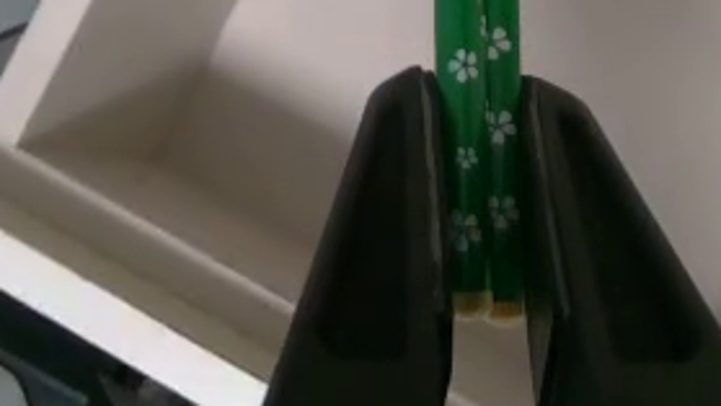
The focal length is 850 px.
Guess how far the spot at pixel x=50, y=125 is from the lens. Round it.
34 cm.
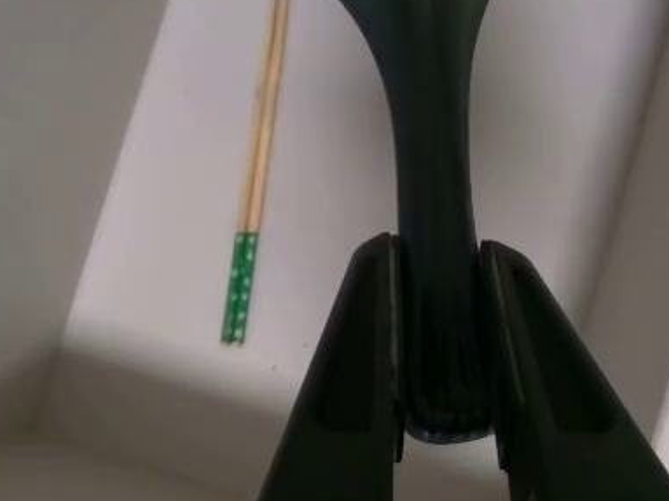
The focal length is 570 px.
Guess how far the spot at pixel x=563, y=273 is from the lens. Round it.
35 cm.
